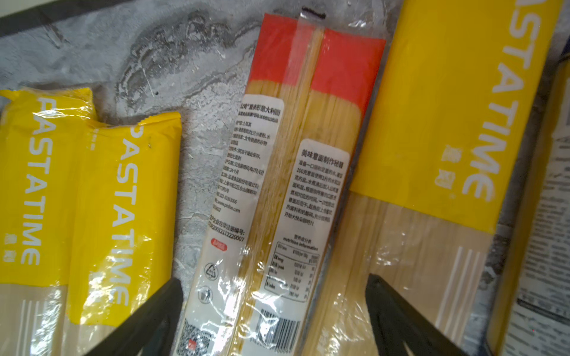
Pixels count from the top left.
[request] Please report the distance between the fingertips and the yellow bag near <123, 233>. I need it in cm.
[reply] 12cm
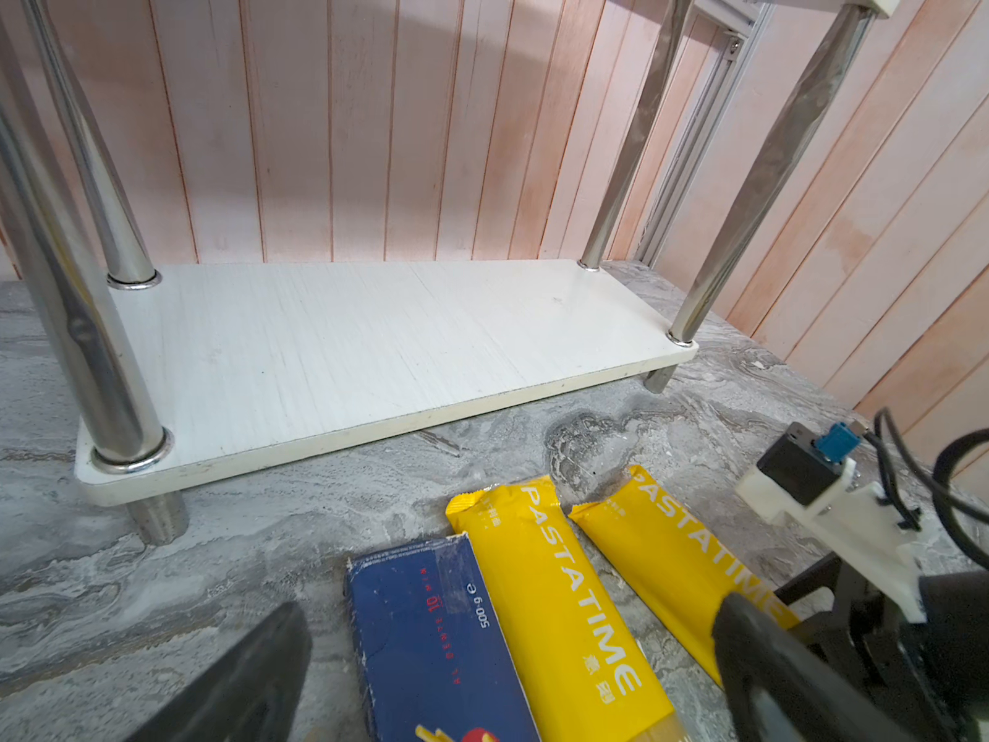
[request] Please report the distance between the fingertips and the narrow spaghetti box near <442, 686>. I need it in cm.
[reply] 12cm
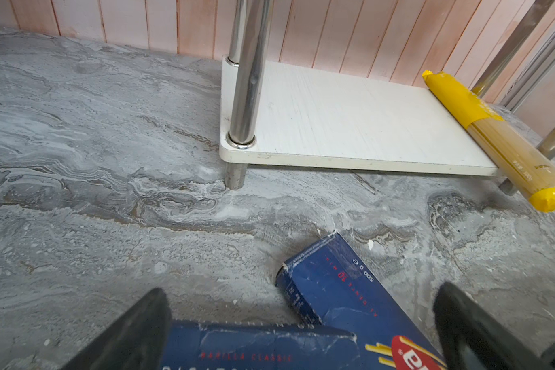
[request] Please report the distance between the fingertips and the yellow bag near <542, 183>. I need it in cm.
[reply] 39cm
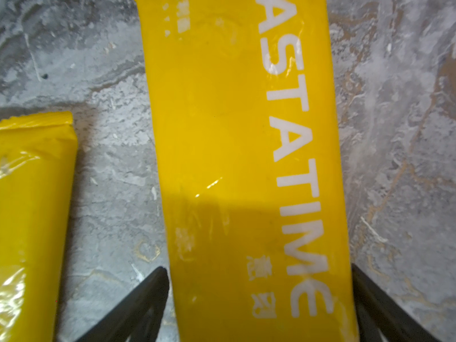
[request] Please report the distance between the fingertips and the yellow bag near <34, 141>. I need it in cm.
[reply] 11cm
